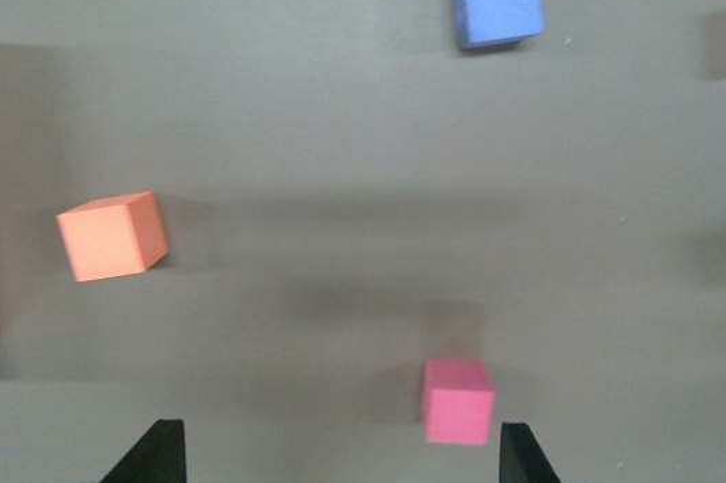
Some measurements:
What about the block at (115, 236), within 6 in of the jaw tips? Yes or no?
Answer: no
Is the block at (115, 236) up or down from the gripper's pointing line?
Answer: up
